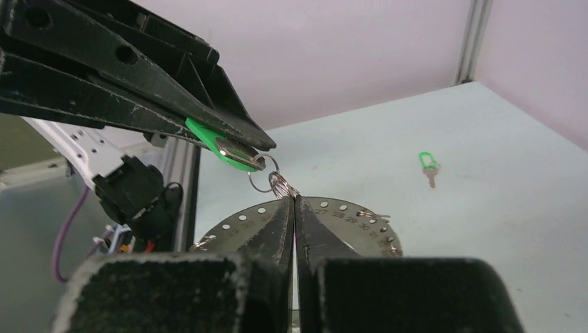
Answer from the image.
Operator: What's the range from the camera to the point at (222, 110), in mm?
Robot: I'd estimate 166 millimeters.
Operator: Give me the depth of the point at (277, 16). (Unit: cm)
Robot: 62.9 centimeters or so.
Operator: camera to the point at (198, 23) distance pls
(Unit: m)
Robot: The camera is 0.612 meters from the point at (198, 23).
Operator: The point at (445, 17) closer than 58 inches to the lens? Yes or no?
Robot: yes
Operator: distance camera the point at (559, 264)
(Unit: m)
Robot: Roughly 0.383 meters from the viewpoint.
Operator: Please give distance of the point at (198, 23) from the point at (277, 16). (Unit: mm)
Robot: 163 millimeters
